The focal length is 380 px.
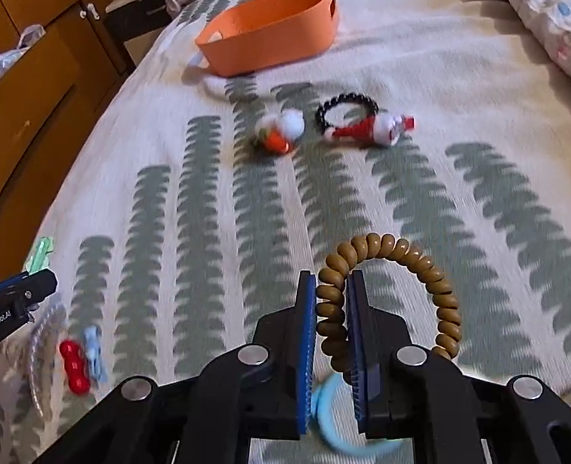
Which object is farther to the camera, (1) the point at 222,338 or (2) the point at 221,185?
(2) the point at 221,185

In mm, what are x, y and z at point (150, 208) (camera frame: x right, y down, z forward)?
(-144, -22, 387)

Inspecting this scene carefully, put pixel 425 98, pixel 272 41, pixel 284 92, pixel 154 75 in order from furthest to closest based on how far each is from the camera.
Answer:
pixel 154 75
pixel 272 41
pixel 284 92
pixel 425 98

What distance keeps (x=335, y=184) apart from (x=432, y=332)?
0.144 metres

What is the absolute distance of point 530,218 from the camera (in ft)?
0.744

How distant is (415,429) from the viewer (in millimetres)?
68

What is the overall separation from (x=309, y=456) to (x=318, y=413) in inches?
1.11

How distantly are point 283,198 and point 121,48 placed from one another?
1.648 meters

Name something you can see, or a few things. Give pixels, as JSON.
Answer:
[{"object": "pom-pom hair tie", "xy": [281, 135]}, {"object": "brown wooden bead bracelet", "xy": [397, 270]}, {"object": "light blue ring", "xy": [329, 429]}]

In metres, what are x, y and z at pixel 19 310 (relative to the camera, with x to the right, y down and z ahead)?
(-0.150, 0.048, 0.173)

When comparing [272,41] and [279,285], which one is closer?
[279,285]

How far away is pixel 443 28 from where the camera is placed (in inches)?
16.08

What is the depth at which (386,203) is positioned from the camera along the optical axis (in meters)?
0.270

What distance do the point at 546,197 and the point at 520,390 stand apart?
0.754ft

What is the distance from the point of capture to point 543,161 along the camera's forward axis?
0.253 m

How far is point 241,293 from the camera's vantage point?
0.939 feet

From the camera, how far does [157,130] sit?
467 mm

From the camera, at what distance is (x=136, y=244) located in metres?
0.360
